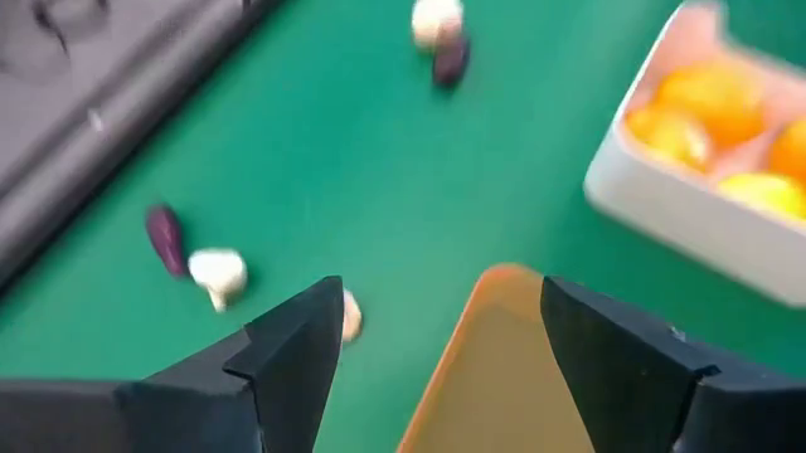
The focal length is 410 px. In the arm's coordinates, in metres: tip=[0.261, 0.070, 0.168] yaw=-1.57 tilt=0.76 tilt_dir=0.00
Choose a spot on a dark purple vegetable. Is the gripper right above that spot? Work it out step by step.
Dark purple vegetable: pixel (164, 228)
Spot straight below the gripper: (422, 364)
Error right in the picture ≈ -0.187 m
Error up in the picture ≈ 0.092 m
Picture right, in the arm's axes = (cos(yaw), sin(yaw)) = (cos(-1.57), sin(-1.57)) = (0.001, -1.000)
Picture up, in the arm's axes = (-sin(yaw), cos(yaw)) = (1.000, 0.001)
Move = error right × picture right + error up × picture up = -0.187 × (0.001, -1.000) + 0.092 × (1.000, 0.001) = (0.092, 0.187) m
Goal = tip + move = (0.261, 0.070) + (0.092, 0.187) = (0.353, 0.257) m
Length of the move = √(0.092² + 0.187²) = 0.208 m
Lined up (within 0.02 m)? 0.208 ≥ 0.02, so no
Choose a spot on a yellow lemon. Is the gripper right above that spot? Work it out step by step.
Yellow lemon: pixel (771, 193)
Spot straight below the gripper: (422, 364)
Error right in the picture ≈ 0.218 m
Error up in the picture ≈ 0.096 m
Picture right, in the arm's axes = (cos(yaw), sin(yaw)) = (cos(-1.57), sin(-1.57)) = (0.001, -1.000)
Picture up, in the arm's axes = (-sin(yaw), cos(yaw)) = (1.000, 0.001)
Move = error right × picture right + error up × picture up = 0.218 × (0.001, -1.000) + 0.096 × (1.000, 0.001) = (0.096, -0.218) m
Goal = tip + move = (0.261, 0.070) + (0.096, -0.218) = (0.357, -0.148) m
Length of the move = √(0.096² + (-0.218)²) = 0.238 m
Lined up (within 0.02 m)? 0.238 ≥ 0.02, so no
